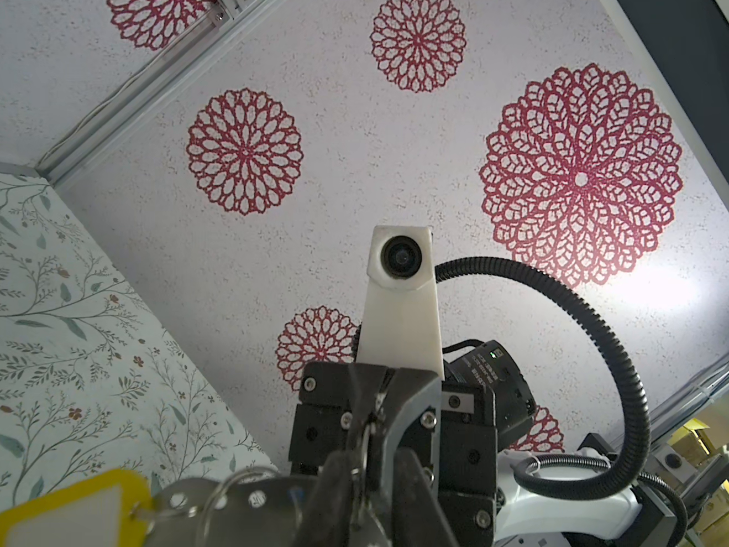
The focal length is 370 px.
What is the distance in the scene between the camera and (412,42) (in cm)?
64.6

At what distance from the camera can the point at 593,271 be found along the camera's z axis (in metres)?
0.709

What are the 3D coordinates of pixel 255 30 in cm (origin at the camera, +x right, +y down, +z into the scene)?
(-19.0, -39.9, 64.1)

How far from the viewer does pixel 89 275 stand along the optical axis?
56.0 centimetres

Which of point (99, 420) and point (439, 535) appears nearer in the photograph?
point (439, 535)

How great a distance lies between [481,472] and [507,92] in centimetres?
65.6

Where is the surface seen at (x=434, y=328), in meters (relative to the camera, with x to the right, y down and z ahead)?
(0.039, 0.029, 0.210)

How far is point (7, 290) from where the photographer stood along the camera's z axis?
43.2cm

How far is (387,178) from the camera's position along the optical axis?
68.0cm

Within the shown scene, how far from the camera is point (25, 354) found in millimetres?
406

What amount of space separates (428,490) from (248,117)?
0.694m

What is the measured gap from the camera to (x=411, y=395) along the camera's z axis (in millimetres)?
152

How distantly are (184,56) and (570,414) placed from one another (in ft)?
3.116

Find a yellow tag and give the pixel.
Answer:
[61, 534]

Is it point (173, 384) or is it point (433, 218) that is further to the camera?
point (433, 218)

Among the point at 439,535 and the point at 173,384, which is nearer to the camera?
the point at 439,535

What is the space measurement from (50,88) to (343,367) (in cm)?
62.5

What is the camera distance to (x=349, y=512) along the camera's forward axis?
7.4 centimetres
